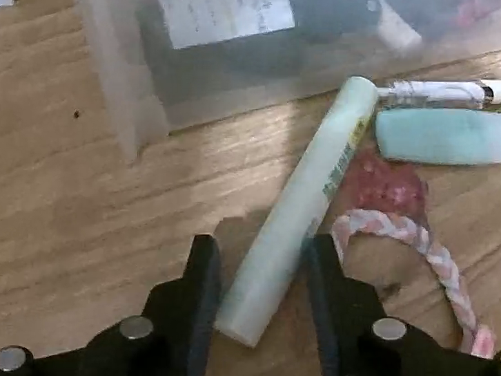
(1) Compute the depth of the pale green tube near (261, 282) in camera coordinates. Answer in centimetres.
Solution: It's roughly 11.7 centimetres from the lens.
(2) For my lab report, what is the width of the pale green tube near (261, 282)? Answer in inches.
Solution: It's about 0.6 inches across.
